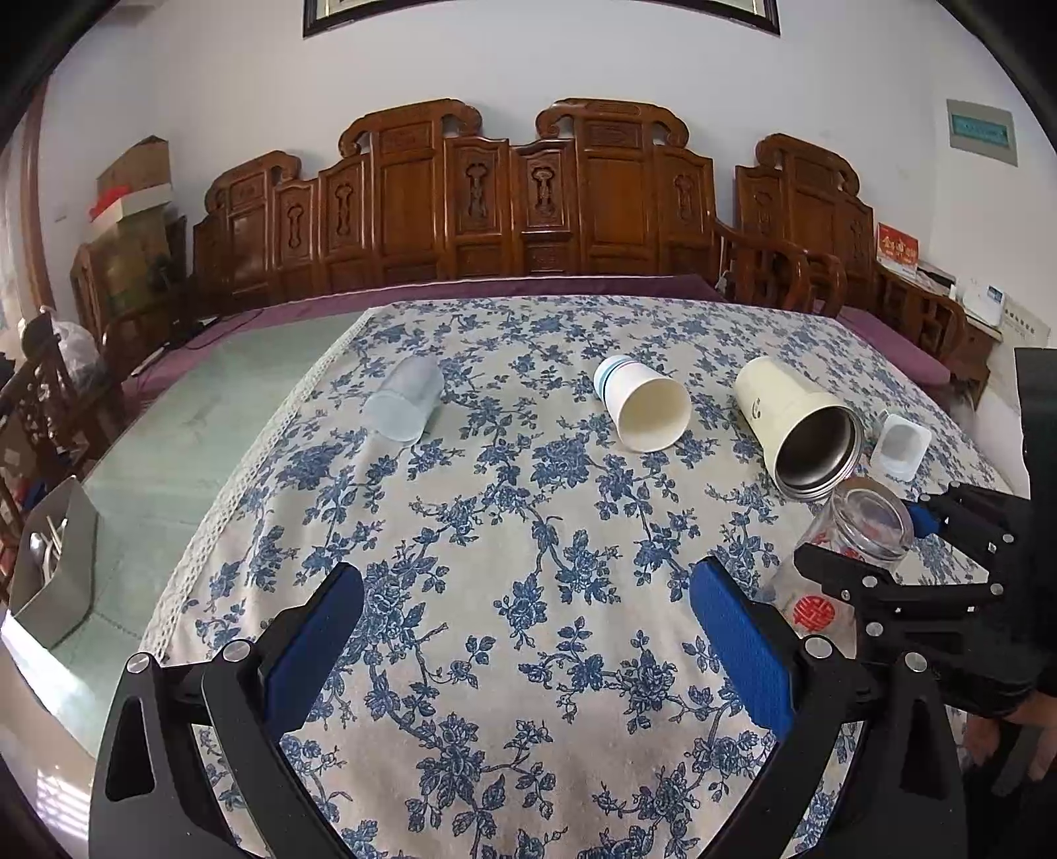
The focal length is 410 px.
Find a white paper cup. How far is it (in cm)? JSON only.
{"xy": [647, 407], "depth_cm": 32.7}
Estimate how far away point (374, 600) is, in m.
0.234
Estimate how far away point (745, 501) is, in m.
0.292
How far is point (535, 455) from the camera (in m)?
0.348
